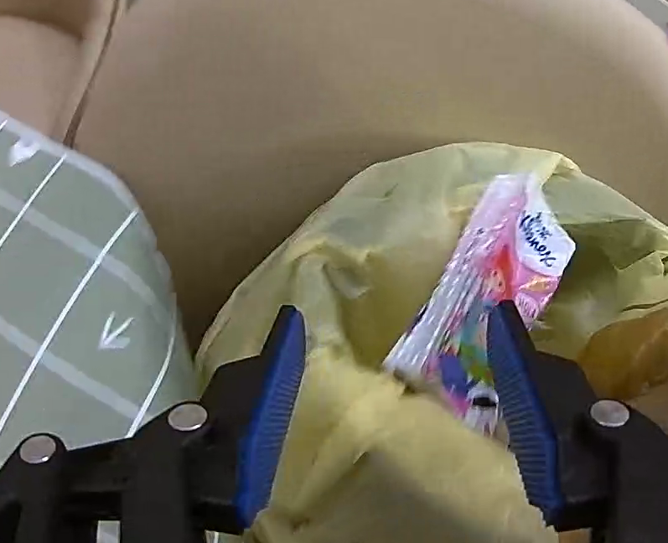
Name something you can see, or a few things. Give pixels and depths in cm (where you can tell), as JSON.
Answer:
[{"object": "yellow trash bag", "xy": [449, 466], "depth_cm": 14.2}, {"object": "pink tissue packet", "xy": [483, 298]}, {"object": "beige chair", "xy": [382, 62], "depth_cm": 22.1}]

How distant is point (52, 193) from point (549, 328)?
0.877 ft

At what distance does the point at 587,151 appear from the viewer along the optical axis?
0.253 m

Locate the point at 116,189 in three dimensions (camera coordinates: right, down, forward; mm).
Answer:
(-102, -35, 223)

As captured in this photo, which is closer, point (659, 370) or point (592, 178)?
point (659, 370)

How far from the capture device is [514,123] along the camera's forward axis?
24.4 centimetres

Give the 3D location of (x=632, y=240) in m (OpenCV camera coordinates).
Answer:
(0.159, -0.012, 0.244)

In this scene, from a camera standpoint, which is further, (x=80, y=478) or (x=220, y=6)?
(x=220, y=6)

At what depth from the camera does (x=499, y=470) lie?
14.1cm

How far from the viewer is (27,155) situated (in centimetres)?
21.9

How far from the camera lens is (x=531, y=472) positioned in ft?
0.257

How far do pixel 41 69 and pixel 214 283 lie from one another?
0.628 m

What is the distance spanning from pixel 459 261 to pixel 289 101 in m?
0.105

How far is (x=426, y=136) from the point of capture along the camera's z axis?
24.5 cm

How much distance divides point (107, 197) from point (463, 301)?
6.39 inches

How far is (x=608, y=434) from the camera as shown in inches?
2.72

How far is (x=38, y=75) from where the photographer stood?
0.656 meters

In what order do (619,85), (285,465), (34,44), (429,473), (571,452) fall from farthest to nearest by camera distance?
(34,44) > (619,85) > (285,465) > (429,473) > (571,452)
